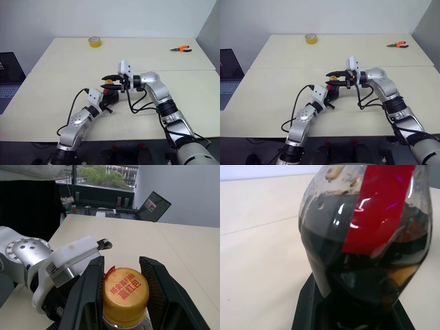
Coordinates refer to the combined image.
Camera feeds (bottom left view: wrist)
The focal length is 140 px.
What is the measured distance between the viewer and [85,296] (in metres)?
0.061

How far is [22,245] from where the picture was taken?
18.7cm

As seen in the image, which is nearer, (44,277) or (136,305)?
(136,305)

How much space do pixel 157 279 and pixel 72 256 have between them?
0.068 metres

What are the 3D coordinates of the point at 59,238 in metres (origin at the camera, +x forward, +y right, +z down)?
(0.441, -0.160, -0.027)

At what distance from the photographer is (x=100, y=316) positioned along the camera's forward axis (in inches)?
2.55

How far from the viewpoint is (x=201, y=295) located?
0.971 ft

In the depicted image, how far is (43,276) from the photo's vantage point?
13.4 centimetres

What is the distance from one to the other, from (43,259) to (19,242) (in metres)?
0.053

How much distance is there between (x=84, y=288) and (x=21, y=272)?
15.5cm

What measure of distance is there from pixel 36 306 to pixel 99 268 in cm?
11.9

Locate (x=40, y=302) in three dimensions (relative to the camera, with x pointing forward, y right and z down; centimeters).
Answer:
(15.2, -7.7, 6.3)

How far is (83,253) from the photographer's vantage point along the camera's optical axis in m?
0.116

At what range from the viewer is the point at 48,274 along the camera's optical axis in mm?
125

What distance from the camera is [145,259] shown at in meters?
0.095

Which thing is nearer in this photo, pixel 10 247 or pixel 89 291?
pixel 89 291

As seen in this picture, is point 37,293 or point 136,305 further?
point 37,293
